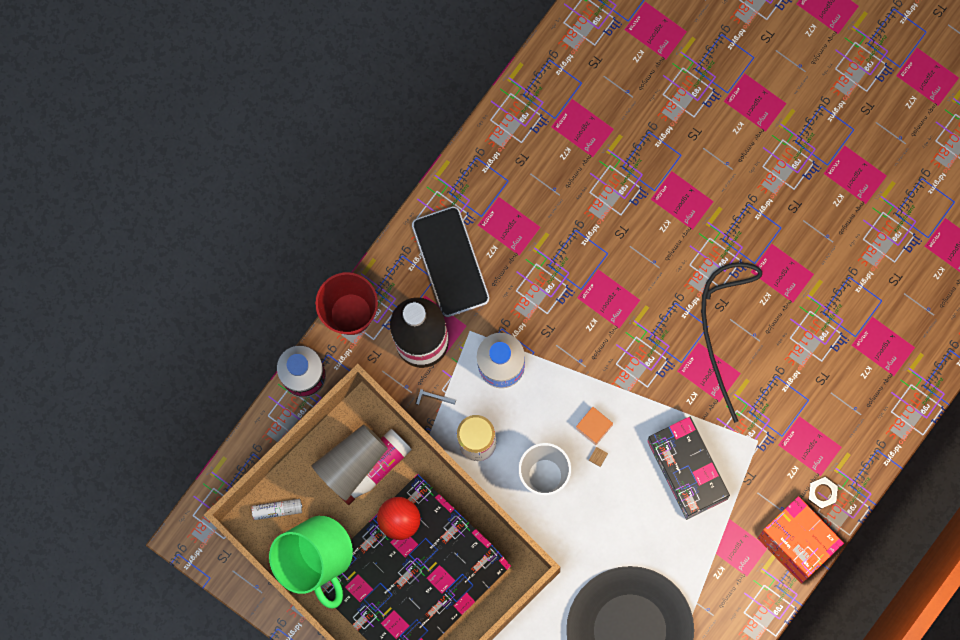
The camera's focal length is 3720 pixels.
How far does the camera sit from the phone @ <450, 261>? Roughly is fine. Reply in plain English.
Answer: Measured from the camera, the phone @ <450, 261> is 5.3 m away.
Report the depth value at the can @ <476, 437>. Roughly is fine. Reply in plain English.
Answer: The depth of the can @ <476, 437> is 5.2 m.
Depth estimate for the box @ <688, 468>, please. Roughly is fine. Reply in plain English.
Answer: Relative to the camera, the box @ <688, 468> sits at a depth of 5.2 m.
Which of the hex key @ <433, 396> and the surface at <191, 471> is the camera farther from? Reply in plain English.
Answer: Of the pair the hex key @ <433, 396> and the surface at <191, 471>, the one farther out is the surface at <191, 471>.
